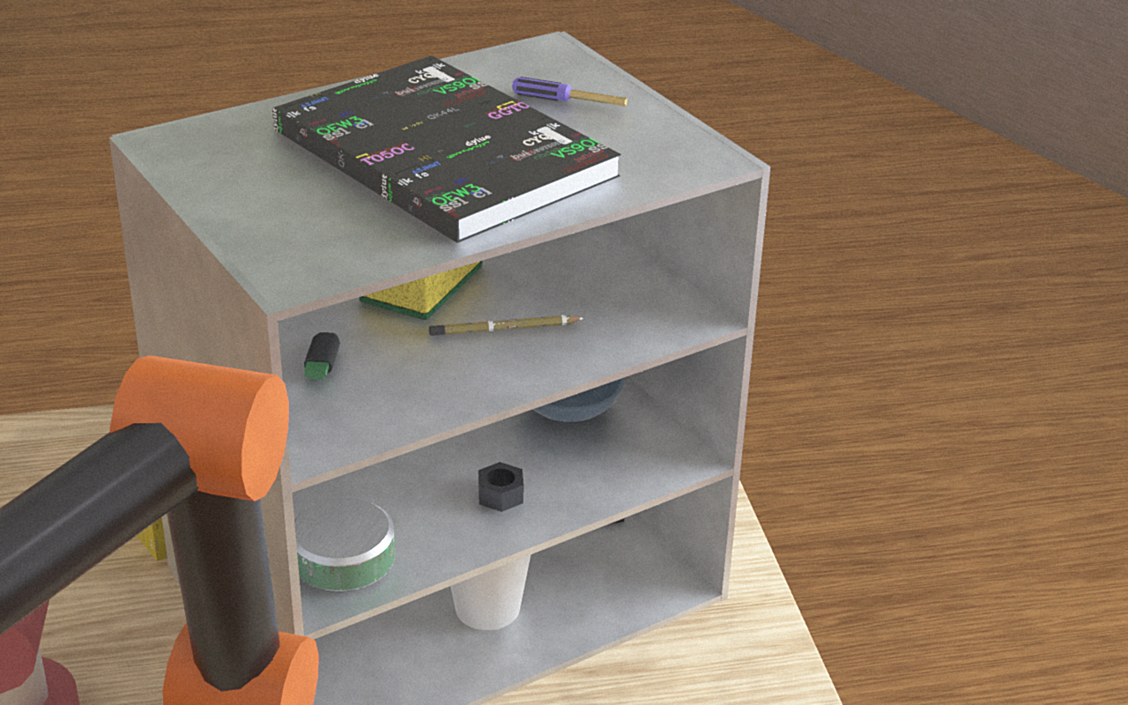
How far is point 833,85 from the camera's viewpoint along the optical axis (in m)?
4.310

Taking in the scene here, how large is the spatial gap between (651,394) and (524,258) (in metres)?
0.190

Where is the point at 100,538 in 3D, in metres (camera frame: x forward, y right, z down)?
(1.079, -0.290, 0.117)

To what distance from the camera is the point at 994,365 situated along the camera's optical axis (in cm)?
327.9

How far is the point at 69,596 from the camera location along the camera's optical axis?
160.8 centimetres

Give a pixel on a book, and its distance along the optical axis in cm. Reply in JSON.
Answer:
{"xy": [446, 146], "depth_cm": 134.6}

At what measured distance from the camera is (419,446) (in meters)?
1.312

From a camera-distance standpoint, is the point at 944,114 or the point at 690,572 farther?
the point at 944,114

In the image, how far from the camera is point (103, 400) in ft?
10.238

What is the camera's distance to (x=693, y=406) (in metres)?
1.563

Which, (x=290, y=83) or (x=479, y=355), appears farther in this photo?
(x=290, y=83)

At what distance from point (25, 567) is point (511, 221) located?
0.439 m

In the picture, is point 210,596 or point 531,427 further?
point 531,427

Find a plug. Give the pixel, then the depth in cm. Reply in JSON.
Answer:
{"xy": [321, 355], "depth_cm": 137.7}

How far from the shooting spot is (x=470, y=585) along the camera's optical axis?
1.534m

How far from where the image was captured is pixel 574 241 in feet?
5.135

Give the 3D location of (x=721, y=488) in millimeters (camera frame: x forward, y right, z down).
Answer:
(1563, 143, 123)

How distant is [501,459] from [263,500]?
28.9 centimetres

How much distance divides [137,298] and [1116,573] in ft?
6.138
